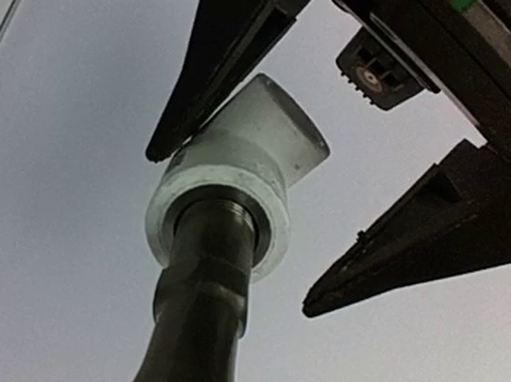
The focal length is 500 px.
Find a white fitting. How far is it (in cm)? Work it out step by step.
Pixel: (257, 147)
Opposite edges: (177, 154), (287, 203)
Size in the image = sqrt((287 - 177)**2 + (203 - 154)**2) = 120 px
Actual size ~ 3.1 cm
Distance = focal length * actual size / size in the image = 500 * 3.1 / 120 = 12.9 cm
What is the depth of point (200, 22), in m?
0.123
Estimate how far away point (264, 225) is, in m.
0.125
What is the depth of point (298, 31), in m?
0.656
